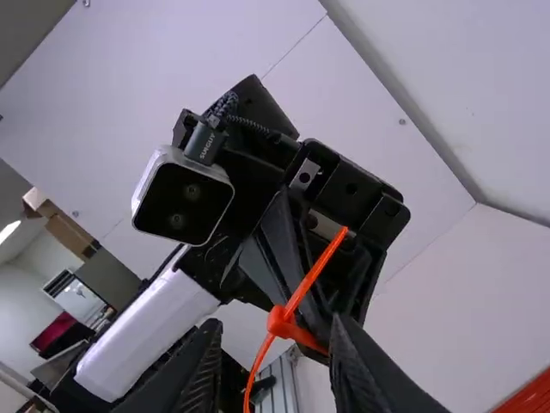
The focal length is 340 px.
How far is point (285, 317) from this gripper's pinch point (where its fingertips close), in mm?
17

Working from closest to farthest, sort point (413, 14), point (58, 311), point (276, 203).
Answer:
point (276, 203) < point (413, 14) < point (58, 311)

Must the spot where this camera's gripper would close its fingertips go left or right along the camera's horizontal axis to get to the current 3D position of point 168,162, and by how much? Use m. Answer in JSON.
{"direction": "left", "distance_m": 0.050}

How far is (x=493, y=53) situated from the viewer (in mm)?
481

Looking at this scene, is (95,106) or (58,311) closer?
(95,106)

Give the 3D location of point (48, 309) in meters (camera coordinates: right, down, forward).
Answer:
(-3.469, 1.505, 5.086)

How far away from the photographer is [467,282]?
717 millimetres

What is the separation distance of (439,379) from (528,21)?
1.857 feet

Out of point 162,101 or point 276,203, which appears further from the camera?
point 162,101

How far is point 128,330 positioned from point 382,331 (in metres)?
0.64

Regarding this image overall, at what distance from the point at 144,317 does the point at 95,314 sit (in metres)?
5.88

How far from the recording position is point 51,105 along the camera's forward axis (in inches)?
29.97

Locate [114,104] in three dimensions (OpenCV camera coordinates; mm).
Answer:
(-370, -243, 768)

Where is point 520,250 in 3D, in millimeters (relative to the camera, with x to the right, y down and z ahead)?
(497, 82, 679)

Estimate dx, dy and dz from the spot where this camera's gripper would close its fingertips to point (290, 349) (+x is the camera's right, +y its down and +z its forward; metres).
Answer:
(0.041, 0.356, 0.849)

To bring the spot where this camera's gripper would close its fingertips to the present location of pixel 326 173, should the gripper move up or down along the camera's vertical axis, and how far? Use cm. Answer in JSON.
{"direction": "up", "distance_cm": 5.5}

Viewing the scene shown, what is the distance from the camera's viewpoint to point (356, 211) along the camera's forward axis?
18.1 cm

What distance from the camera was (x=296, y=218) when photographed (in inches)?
6.25

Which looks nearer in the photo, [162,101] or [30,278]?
[162,101]

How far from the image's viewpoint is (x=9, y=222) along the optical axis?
3.67 m

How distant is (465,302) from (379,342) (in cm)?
20.9

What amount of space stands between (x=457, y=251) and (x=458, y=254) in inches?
0.44

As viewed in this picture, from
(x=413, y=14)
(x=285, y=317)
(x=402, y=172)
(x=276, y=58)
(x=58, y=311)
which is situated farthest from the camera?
(x=58, y=311)

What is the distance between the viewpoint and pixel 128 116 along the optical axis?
30.56 inches

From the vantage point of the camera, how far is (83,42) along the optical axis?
0.73 metres

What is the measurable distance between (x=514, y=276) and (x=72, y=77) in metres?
1.02

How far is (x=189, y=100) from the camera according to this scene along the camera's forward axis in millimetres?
776
